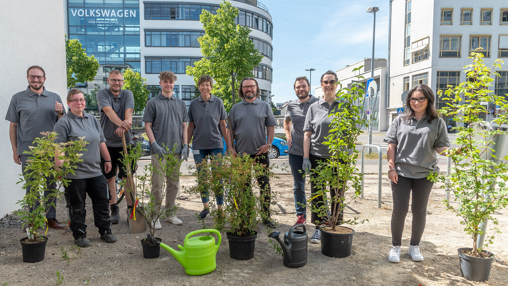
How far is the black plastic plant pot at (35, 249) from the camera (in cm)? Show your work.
Edge pixels: (20, 241), (47, 241)
Real span ≈ 28.3 cm
Span in the image = 47 − 20 = 27 px
Focal length ≈ 330 px
Depth = focal length × real span / span in the image = 330 × 28.3 / 27 = 345.9 cm
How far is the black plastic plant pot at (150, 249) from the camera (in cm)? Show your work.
Edge pixels: (155, 237), (155, 258)
Real span ≈ 22.2 cm
Span in the image = 258 − 237 = 21 px
Depth = focal length × real span / span in the image = 330 × 22.2 / 21 = 348.9 cm
